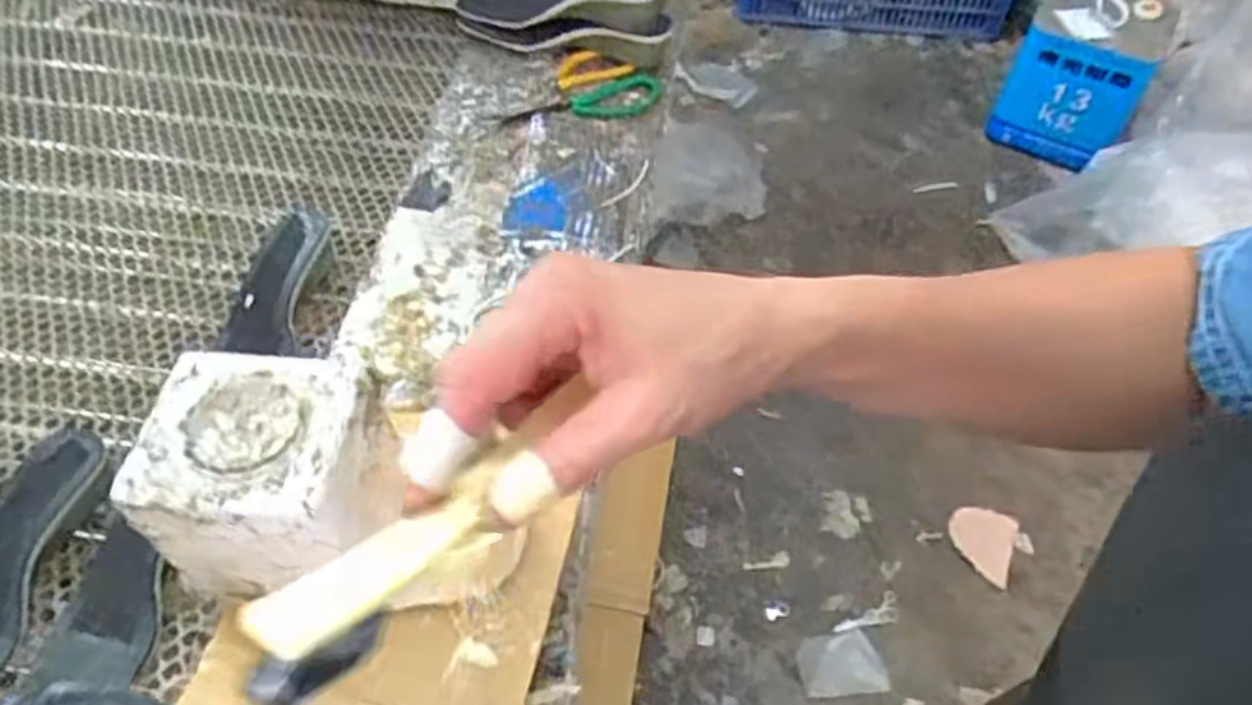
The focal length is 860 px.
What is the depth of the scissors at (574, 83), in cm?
93.0
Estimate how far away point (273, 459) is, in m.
0.46
